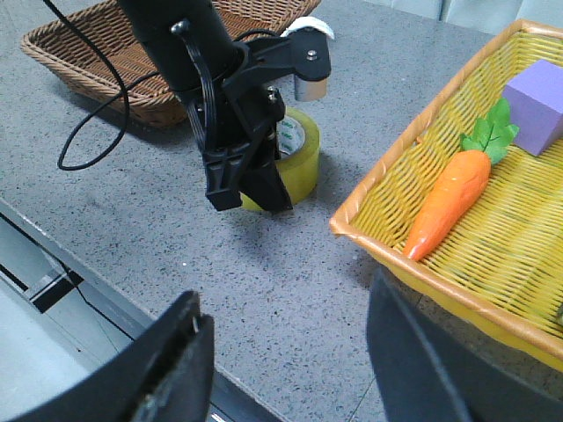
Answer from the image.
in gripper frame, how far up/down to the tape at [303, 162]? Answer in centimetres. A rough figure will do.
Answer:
down: 3 centimetres
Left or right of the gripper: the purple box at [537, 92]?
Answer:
right
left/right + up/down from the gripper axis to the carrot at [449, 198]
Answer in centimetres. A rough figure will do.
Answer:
right: 14 centimetres and down: 6 centimetres
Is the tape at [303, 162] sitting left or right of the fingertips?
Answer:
right
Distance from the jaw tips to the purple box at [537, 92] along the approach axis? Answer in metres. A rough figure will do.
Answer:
0.33 metres
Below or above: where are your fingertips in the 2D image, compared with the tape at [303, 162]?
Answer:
below
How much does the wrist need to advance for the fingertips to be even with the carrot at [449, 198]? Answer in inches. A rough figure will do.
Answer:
10 inches
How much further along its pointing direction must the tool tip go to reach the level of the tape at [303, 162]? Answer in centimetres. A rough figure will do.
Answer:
28 centimetres
